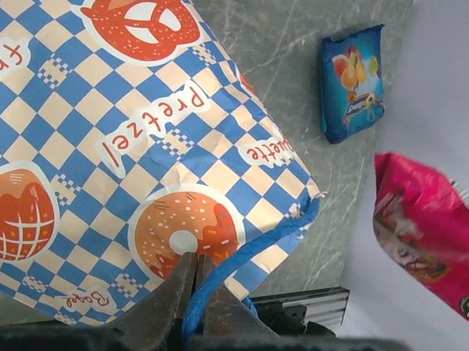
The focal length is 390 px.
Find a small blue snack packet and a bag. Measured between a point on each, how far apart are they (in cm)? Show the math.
Small blue snack packet: pixel (352, 88), depth ≈ 68.1 cm
Bag: pixel (88, 142), depth ≈ 15.4 cm
Gap across the image ≈ 35.3 cm
Depth gap = 68.1 - 15.4 = 52.7 cm
Total distance = sqrt(gap across the image^2 + depth gap^2) = sqrt(35.3^2 + 52.7^2) = 63.4 cm
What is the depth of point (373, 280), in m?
0.92
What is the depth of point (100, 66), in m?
0.15
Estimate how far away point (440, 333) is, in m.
0.80
